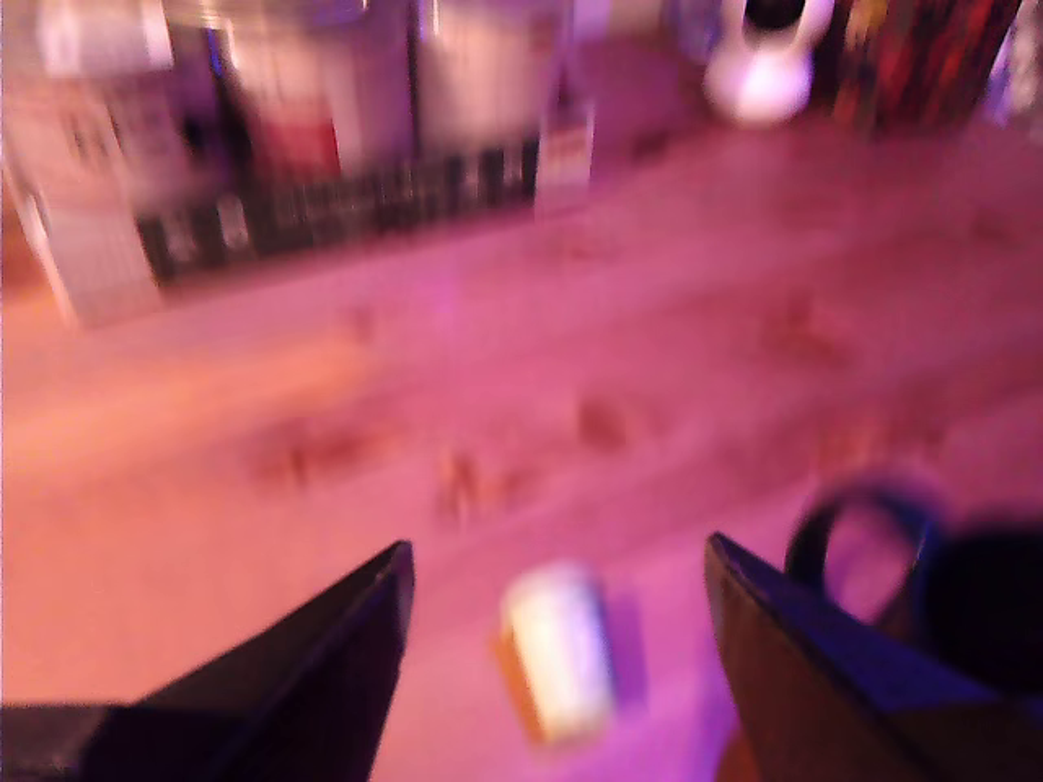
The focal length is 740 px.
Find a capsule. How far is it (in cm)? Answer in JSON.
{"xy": [558, 654], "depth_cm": 22.5}
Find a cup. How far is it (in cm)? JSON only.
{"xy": [986, 611], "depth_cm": 19.0}
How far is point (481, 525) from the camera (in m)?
0.292
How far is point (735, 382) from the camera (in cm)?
35.7
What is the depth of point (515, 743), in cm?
23.4
